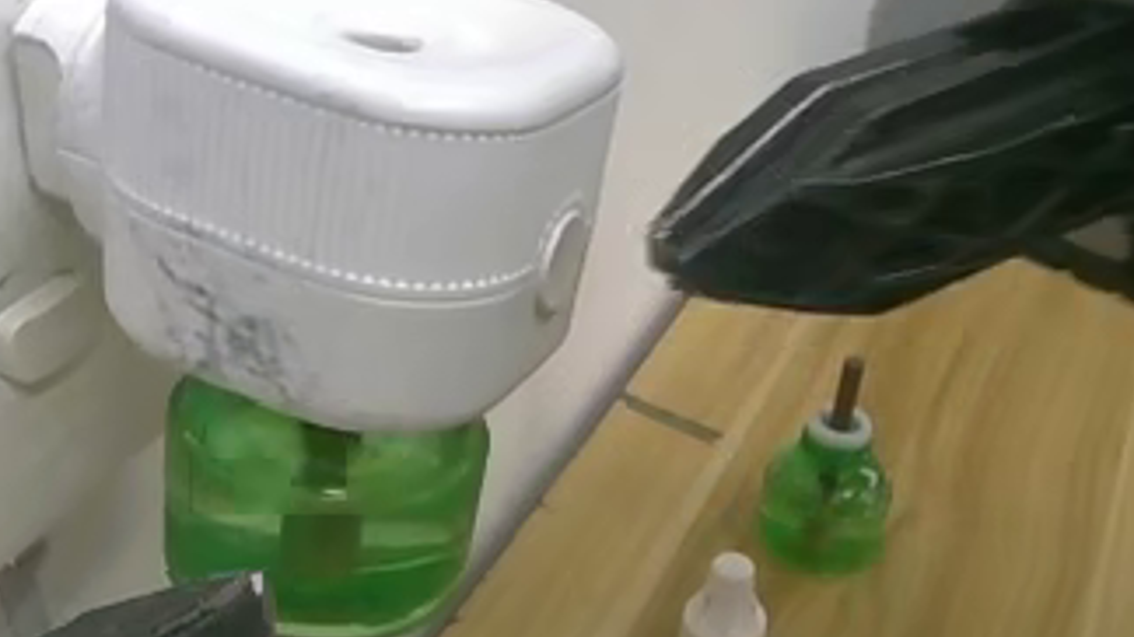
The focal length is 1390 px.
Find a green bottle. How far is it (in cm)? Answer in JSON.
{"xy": [824, 512], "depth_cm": 45.0}
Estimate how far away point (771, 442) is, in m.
0.503
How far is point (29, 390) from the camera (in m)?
0.184
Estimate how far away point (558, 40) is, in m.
0.139
